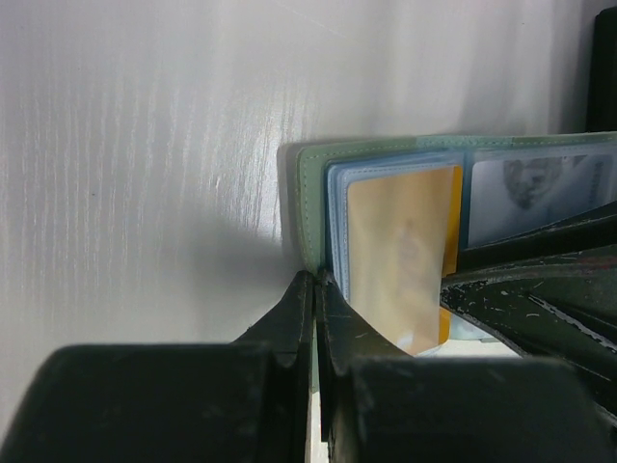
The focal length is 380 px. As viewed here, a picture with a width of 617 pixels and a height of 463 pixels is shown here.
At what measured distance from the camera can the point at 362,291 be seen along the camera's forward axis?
0.149 meters

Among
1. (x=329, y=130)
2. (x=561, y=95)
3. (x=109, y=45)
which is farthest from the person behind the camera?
(x=561, y=95)

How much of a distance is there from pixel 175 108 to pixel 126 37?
2.2 cm

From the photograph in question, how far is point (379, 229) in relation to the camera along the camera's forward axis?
0.476 feet

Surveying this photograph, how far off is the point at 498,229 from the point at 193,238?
0.130 metres

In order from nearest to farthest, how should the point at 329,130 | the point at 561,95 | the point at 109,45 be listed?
1. the point at 109,45
2. the point at 329,130
3. the point at 561,95

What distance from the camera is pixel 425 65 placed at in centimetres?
15.1

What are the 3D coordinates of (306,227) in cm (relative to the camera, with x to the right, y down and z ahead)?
(-0.3, -0.2, 13.8)

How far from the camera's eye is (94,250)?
0.113 metres

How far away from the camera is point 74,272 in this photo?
112mm

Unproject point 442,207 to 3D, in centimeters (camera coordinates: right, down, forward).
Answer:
(5.4, -1.0, 15.5)

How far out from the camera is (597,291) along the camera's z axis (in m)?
0.121

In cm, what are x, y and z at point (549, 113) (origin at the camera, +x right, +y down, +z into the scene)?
(12.3, -6.2, 19.5)

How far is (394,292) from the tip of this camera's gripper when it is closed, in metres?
0.034

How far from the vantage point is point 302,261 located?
14.9 cm

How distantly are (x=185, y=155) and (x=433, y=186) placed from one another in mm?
94

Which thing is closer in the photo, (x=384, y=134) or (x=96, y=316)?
(x=96, y=316)

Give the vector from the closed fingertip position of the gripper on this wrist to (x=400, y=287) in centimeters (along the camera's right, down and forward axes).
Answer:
(3.5, 0.4, 0.8)

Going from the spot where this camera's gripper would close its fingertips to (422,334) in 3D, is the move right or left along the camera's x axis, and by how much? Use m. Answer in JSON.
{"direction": "right", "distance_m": 0.048}

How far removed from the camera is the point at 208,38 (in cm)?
11.2

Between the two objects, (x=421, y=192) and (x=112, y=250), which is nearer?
(x=112, y=250)

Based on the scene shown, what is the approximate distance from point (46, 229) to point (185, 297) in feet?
0.152

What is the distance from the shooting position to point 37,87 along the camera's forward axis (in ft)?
0.316

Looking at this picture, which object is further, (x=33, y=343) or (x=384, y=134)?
(x=384, y=134)

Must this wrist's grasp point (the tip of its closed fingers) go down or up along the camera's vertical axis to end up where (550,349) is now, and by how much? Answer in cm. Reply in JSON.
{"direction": "down", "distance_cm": 2.4}

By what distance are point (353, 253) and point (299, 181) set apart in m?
0.034
